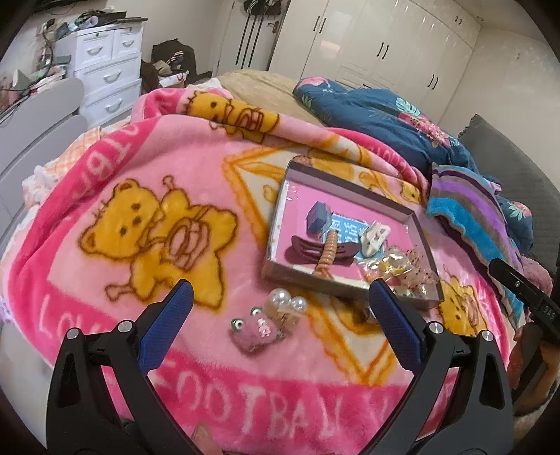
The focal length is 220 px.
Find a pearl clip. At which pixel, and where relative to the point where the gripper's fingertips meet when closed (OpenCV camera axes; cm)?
(285, 304), offset (0.6, 4.8, 8.0)

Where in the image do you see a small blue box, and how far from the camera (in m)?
(319, 216), 0.308 m

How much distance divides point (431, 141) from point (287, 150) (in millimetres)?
513

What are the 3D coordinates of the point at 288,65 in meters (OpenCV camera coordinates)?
(0.102, -1.890, 2.072)

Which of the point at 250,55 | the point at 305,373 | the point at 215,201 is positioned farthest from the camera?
the point at 250,55

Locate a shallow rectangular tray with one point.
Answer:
(280,223)

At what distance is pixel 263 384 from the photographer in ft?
0.54

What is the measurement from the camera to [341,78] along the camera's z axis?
82.73 inches

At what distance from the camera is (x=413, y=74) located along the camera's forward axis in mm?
1812

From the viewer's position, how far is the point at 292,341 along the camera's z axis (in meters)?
0.21

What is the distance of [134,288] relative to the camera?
0.625ft

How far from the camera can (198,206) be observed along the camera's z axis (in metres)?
0.30

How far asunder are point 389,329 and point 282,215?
0.873 feet

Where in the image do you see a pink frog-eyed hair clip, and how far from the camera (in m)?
[252, 332], 0.179 m

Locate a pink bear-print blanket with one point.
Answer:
(147, 196)

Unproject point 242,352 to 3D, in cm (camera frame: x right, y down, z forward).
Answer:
(-3.6, 12.6, 18.1)

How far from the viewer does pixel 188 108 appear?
1.250ft

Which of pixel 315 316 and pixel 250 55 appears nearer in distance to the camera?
pixel 315 316

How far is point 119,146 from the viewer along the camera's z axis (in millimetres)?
250

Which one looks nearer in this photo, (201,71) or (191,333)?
(191,333)

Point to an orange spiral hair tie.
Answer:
[328, 252]

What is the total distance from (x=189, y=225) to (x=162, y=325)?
8.61 inches

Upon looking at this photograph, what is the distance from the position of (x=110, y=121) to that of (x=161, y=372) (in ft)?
4.60
